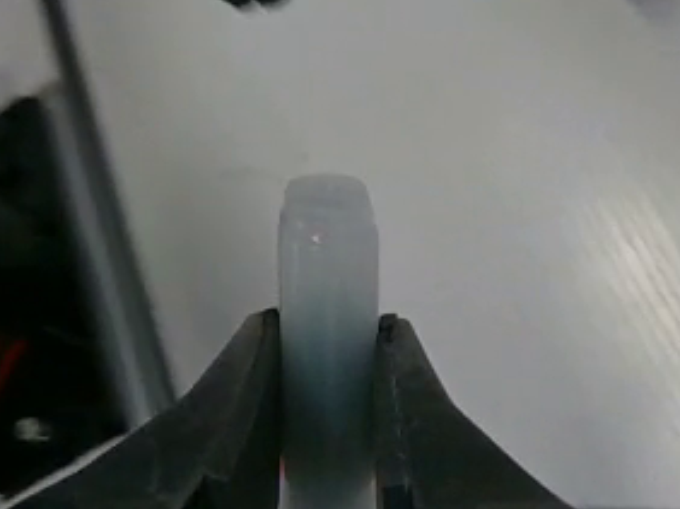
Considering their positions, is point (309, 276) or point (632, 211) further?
point (632, 211)

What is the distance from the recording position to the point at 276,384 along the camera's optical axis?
0.123 meters

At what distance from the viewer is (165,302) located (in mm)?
420

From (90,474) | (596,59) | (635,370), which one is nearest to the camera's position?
(90,474)

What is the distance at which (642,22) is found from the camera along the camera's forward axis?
367mm

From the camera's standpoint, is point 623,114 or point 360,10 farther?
point 360,10

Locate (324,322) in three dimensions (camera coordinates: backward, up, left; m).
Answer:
(-0.132, -0.009, 0.002)

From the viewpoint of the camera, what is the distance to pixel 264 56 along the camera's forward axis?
44.8cm

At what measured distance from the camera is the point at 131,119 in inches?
18.56

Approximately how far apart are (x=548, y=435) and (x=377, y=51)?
187 millimetres

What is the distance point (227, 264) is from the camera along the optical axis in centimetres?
41.2

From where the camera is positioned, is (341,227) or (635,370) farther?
(635,370)

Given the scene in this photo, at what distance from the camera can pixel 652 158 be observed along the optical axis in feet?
1.131

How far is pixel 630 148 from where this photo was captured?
35.0 centimetres

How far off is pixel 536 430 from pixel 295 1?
23.9 cm

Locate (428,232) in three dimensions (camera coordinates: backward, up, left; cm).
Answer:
(-37.5, 0.9, -3.5)

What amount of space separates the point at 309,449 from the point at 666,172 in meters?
0.244

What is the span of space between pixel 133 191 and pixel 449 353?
0.183 metres

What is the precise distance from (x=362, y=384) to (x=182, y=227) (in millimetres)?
306

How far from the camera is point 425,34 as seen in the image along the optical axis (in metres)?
0.411

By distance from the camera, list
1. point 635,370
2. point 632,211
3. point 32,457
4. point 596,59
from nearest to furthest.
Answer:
point 635,370 < point 632,211 < point 596,59 < point 32,457

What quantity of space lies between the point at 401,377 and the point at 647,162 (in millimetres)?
259

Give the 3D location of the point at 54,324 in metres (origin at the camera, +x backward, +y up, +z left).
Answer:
(-0.428, -0.031, 0.127)
